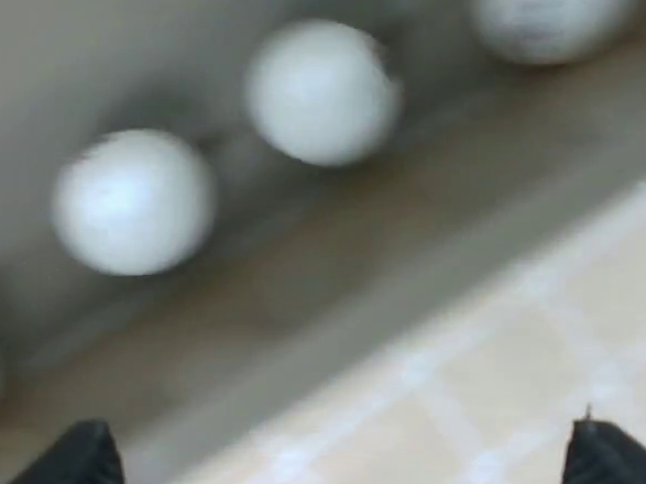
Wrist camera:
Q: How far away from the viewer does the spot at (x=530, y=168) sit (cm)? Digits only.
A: 24.0
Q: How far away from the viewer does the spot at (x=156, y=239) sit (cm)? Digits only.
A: 25.8
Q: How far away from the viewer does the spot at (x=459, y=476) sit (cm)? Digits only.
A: 30.7
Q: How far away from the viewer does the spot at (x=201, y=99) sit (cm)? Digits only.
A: 29.6
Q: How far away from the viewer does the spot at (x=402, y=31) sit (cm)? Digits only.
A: 30.2
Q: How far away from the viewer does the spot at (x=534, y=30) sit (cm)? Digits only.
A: 28.8
